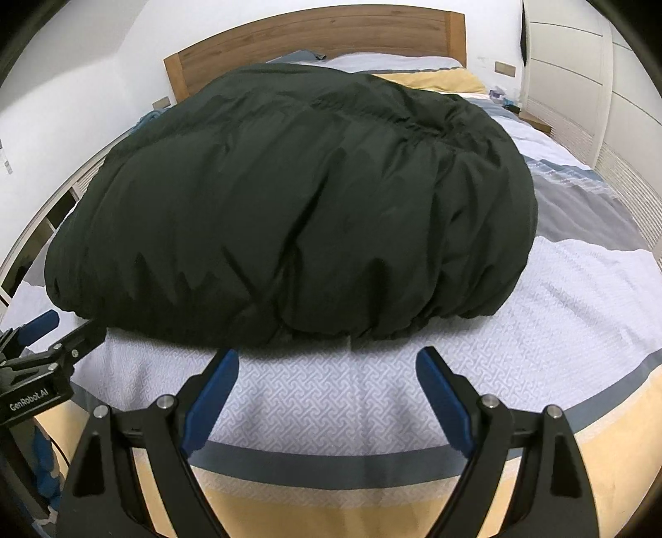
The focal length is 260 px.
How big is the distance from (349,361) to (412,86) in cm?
113.9

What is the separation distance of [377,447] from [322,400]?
0.152 feet

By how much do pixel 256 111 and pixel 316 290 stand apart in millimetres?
147

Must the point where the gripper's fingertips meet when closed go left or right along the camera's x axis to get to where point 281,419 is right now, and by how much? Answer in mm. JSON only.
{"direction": "left", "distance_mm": 31}

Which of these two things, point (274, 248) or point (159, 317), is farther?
point (159, 317)

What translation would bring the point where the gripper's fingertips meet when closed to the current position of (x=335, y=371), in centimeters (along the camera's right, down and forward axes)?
(0.4, 2.6, 3.1)

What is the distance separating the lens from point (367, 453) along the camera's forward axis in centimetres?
12.4

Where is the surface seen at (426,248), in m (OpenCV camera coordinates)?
(0.049, -0.014, 0.118)

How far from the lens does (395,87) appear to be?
0.562 ft

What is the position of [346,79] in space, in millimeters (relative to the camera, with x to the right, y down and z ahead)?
(17, -169, 170)

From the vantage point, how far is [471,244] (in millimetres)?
121

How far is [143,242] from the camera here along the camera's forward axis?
4.91 inches

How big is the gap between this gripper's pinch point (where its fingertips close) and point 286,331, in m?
0.036

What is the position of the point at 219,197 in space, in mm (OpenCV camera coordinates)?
(-58, -43, 123)

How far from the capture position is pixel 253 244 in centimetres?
12.0

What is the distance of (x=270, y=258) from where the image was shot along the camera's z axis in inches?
4.78

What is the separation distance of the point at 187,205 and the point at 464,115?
21.7 centimetres

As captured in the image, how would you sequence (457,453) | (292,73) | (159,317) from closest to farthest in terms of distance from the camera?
(457,453)
(159,317)
(292,73)

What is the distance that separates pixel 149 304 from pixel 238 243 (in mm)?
85

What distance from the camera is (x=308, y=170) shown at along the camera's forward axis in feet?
0.404

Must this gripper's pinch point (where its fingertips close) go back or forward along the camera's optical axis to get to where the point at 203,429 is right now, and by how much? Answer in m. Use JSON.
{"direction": "back", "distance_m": 0.061}

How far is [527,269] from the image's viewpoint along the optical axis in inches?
7.21

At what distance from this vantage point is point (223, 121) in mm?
156

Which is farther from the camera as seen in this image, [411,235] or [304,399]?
[304,399]

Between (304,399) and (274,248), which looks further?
(304,399)

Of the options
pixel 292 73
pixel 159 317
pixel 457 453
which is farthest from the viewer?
pixel 292 73

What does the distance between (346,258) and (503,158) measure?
134 mm
